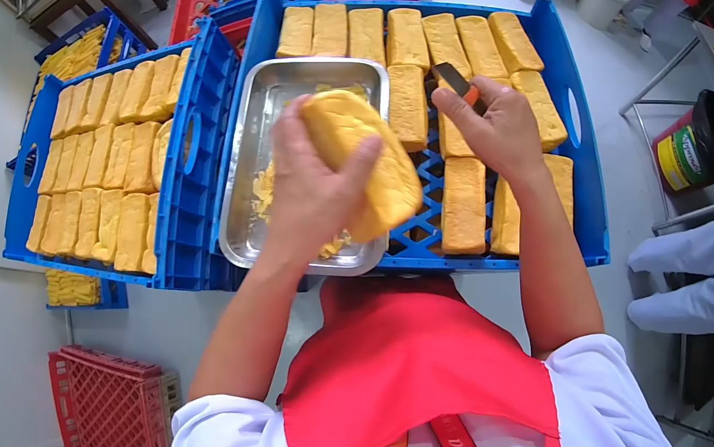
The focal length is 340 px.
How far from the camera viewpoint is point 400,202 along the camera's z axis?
0.989 ft

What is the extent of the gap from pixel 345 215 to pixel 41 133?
81.1 cm

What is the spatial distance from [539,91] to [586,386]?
0.46 meters

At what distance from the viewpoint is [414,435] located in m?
0.23

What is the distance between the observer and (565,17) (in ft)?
5.93

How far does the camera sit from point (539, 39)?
517 millimetres

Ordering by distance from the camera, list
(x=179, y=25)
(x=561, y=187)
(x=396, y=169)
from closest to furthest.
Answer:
(x=396, y=169)
(x=561, y=187)
(x=179, y=25)

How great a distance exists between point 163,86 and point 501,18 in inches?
25.76

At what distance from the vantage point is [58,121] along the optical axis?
53.8cm

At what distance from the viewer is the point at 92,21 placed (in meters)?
1.18

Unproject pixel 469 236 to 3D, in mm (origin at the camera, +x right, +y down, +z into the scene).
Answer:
(149, 18, 431)

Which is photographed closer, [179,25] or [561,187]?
[561,187]

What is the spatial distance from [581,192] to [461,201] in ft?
0.65

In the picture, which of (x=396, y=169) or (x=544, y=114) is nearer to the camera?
(x=396, y=169)

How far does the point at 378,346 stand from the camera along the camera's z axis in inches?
12.50

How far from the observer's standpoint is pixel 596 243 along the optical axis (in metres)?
0.38

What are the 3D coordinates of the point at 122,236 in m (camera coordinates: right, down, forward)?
(-0.401, 0.027, 0.477)

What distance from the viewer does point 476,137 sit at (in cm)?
29.3

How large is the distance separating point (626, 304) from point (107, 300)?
8.395 ft

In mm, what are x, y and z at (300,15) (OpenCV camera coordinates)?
(-98, -382, 529)

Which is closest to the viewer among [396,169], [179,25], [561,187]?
[396,169]

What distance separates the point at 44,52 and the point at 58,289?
1.38m

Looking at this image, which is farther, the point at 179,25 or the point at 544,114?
the point at 179,25
